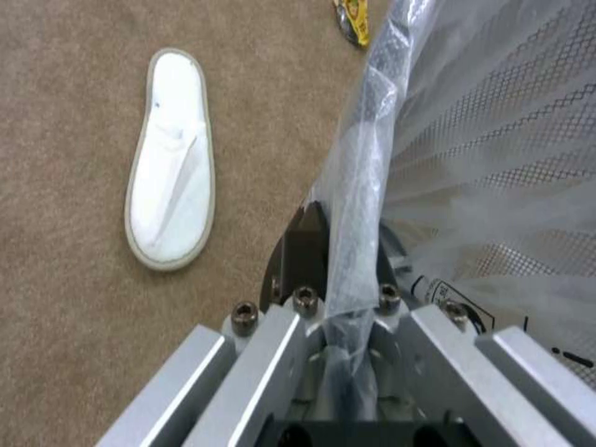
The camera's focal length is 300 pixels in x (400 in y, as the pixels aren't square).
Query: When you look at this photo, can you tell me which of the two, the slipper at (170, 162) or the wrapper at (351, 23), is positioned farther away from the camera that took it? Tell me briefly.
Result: The wrapper is further away.
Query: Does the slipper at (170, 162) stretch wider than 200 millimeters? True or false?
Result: false
